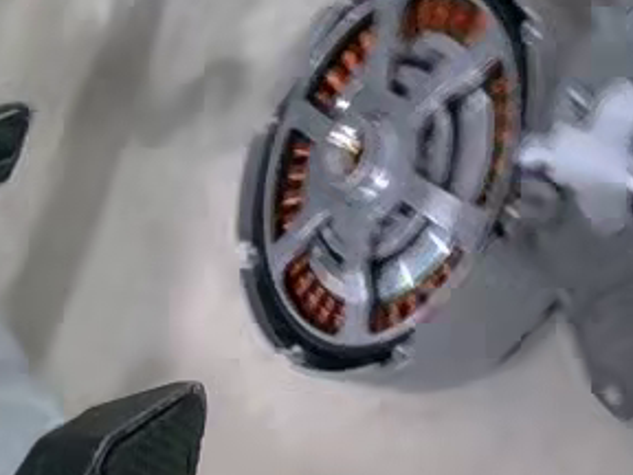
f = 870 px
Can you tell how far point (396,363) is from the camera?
Roughly 0.193 m.

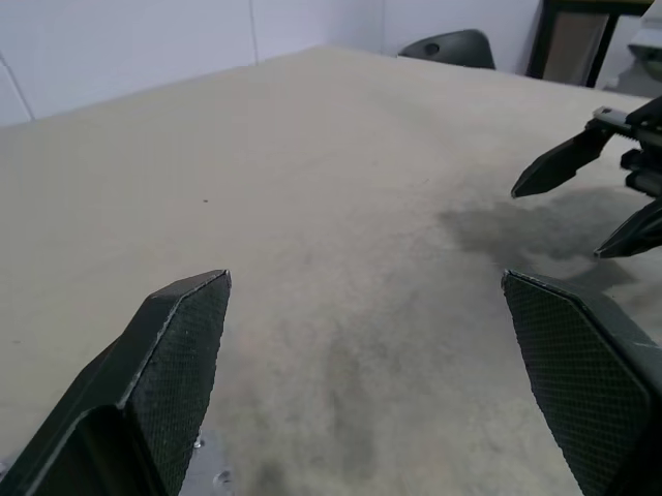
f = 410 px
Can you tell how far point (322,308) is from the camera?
Roughly 0.260 m.

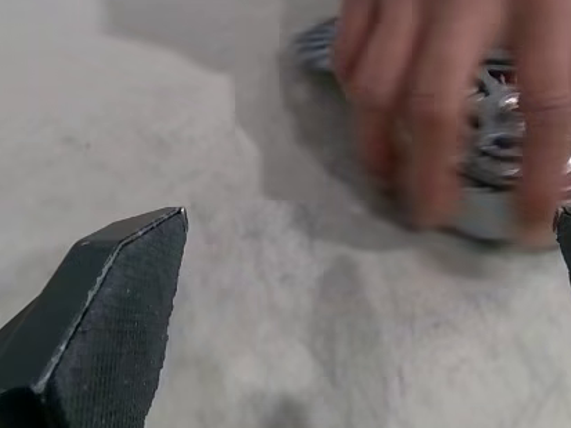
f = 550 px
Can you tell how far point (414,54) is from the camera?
Roughly 0.183 m.

